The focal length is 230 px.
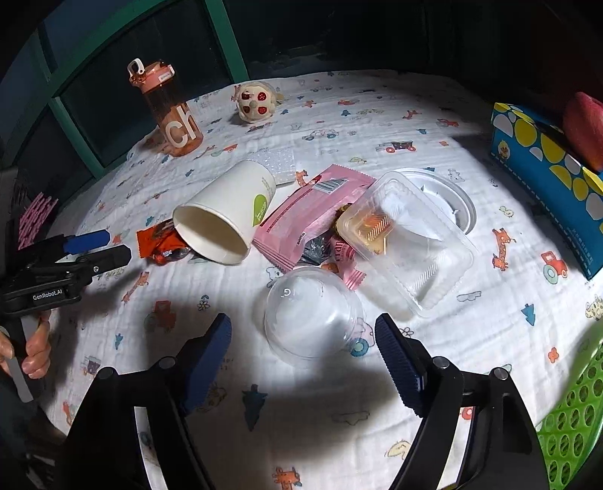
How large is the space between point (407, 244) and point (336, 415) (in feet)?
0.441

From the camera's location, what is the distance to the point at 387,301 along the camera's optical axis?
0.501 feet

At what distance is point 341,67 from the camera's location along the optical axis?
48.2cm

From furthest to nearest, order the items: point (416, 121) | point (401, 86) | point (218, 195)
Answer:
point (401, 86) > point (416, 121) > point (218, 195)

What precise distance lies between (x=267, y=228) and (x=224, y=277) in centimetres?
5.7

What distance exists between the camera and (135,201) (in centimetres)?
33.6

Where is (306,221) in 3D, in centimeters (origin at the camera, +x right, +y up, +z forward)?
(0.5, 2.8, 18.4)

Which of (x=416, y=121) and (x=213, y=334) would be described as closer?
(x=213, y=334)

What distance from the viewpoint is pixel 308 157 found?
0.279m

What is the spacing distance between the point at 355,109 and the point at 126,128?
0.698 m

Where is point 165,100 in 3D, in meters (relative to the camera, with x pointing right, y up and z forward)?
(-0.250, 0.287, 0.300)

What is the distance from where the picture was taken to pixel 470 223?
15.7 centimetres

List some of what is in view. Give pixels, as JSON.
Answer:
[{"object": "clear plastic dome lid", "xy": [312, 314]}]

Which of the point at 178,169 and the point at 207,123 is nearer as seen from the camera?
the point at 178,169

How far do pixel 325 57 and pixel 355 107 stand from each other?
0.284m

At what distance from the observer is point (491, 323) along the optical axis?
11.8 cm

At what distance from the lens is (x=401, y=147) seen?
0.254 m

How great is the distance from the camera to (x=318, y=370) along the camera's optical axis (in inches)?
5.33
